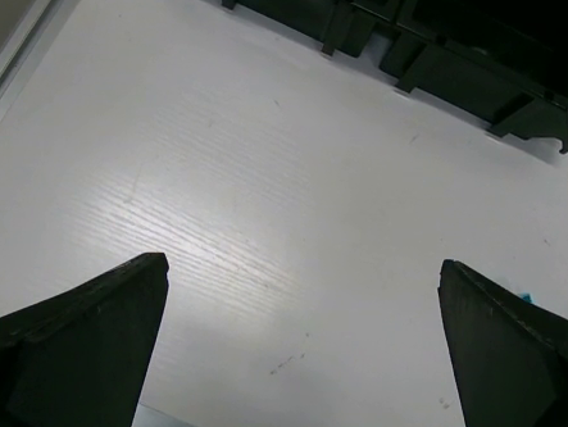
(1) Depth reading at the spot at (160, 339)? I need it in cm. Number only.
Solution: 36.5
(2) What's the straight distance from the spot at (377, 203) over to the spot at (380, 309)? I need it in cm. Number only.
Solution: 8.4
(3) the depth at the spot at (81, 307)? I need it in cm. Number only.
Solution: 10.4
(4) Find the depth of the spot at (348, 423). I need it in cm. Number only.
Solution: 36.7
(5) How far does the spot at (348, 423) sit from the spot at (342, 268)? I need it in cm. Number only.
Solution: 11.4
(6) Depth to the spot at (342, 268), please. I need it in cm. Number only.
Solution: 38.8
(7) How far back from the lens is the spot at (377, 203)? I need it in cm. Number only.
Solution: 40.0
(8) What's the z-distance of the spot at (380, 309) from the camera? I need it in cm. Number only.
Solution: 38.5
